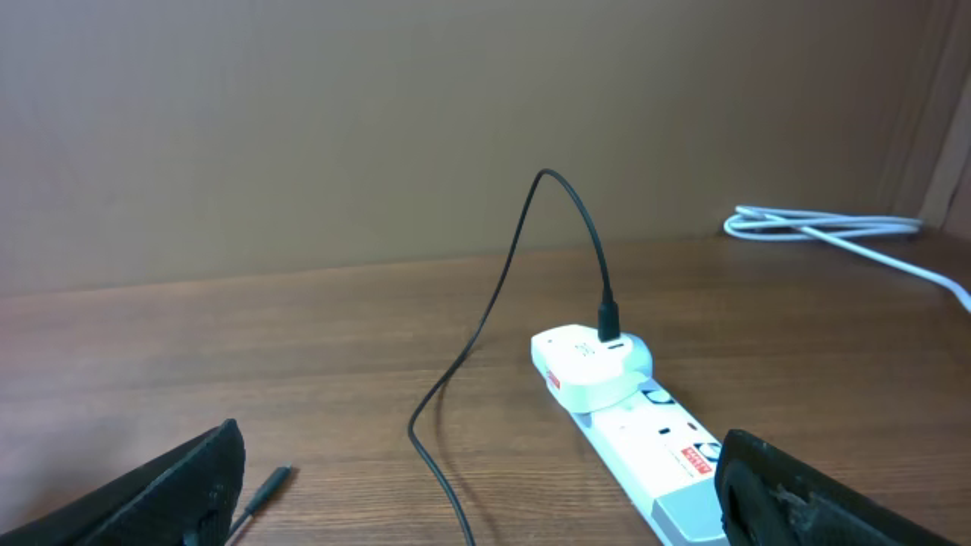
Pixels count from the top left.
Input: Do you need to move left to be aligned with the adapter? Answer yes or no.
Output: No.
Input: What's the along-axis gap between the gripper tips and the socket? (Unit: cm) Just the number.
Output: 15.5
Input: I'm aiming for the socket: left or right from here?
Output: right
